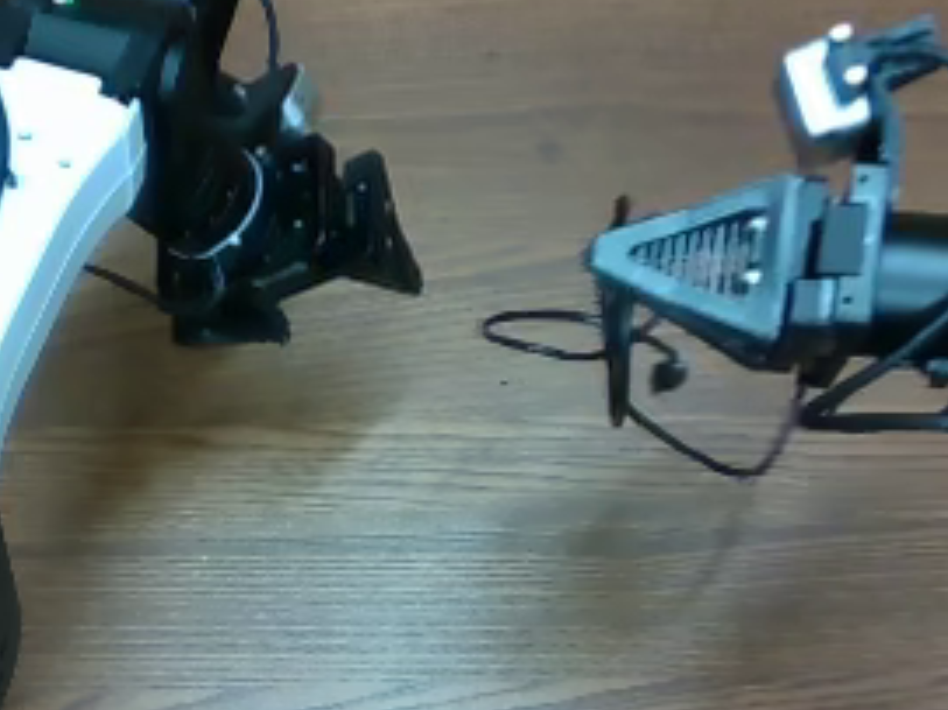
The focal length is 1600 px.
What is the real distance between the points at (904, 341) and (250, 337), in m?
0.345
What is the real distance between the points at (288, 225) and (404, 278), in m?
0.074
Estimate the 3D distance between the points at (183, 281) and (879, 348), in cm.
33.1
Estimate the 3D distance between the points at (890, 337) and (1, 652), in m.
0.350
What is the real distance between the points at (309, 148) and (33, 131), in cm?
20.7
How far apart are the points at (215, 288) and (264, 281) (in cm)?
2.5
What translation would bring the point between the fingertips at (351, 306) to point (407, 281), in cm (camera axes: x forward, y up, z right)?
-4.8, 0.7, 2.7
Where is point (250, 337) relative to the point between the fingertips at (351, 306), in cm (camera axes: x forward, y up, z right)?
-1.1, -1.8, -5.3
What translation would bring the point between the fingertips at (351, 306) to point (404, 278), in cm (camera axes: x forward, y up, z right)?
-5.2, 0.9, 2.5
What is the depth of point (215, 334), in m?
0.812
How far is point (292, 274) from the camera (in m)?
0.755
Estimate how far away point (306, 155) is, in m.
0.760
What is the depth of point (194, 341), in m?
0.808
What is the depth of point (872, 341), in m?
0.607
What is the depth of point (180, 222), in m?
0.728
